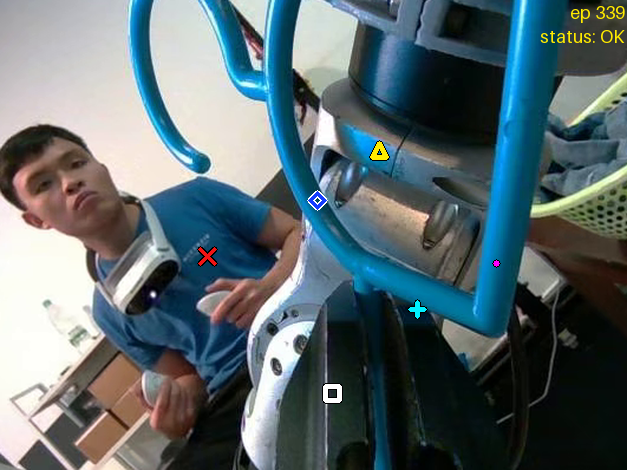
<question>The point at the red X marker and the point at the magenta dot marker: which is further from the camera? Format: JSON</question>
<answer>{"answer": "point at the red X marker"}</answer>
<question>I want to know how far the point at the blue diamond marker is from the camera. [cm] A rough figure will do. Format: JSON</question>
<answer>{"answer_cm": 9}</answer>
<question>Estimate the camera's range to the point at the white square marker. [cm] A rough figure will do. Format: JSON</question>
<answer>{"answer_cm": 7}</answer>
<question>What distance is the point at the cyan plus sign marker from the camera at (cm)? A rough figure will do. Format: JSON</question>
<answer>{"answer_cm": 8}</answer>
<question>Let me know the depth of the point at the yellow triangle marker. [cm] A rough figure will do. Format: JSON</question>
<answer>{"answer_cm": 11}</answer>
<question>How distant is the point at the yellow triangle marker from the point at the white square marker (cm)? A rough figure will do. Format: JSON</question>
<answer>{"answer_cm": 6}</answer>
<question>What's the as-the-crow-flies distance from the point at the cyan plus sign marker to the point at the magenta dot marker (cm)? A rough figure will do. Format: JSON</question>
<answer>{"answer_cm": 2}</answer>
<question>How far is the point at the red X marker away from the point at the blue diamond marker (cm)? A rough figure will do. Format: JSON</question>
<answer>{"answer_cm": 95}</answer>
